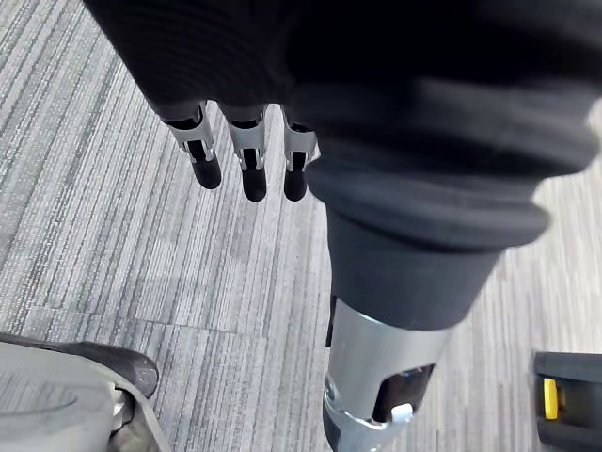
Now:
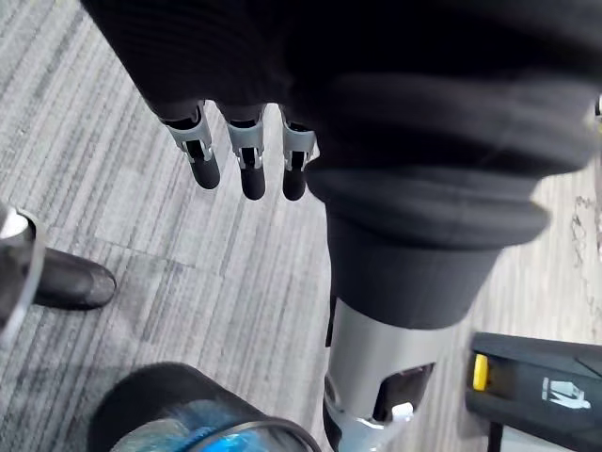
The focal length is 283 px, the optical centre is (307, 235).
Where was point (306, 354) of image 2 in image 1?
hidden
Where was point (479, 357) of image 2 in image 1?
[546, 381]
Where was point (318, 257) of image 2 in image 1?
hidden
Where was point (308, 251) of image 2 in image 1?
hidden
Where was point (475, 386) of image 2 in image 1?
[547, 415]
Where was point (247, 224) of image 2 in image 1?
[284, 276]
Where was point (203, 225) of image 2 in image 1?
[241, 286]
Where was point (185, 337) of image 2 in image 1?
[235, 413]
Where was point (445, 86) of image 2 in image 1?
on the gripper
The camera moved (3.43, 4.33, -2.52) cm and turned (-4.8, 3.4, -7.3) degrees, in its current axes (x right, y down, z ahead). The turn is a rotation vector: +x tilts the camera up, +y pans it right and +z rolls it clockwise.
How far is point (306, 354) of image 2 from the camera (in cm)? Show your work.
Same point in image 1: hidden, so can't triangulate
Depth by eye ≈ 57.2 cm
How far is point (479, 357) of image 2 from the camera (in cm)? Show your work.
Same point in image 1: (546, 381)
Lens distortion: small
Without the rotation = (546, 381) rotated by (4.8, -3.4, 7.3) degrees = (493, 372)
Shift in y = 372 - 357 = 15 px
Pixels from centre = 372 - 235 = 137 px
Depth = (focal length × move down - pixels from centre × move ahead) / shift = (283 × 4.33 - 137 × (-2.52)) / 15 = (1225.39 - (-345.24)) / 15 = 1570.63 / 15 = 104.7 cm
